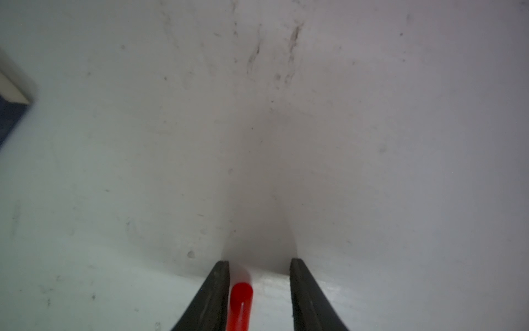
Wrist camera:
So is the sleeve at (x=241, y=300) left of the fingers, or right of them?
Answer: Left, as far as I can tell.
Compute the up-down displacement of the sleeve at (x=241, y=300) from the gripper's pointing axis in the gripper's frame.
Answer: A correction of 1.3 centimeters down.
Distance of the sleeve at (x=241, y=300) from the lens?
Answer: I'd say 9.4 centimeters.
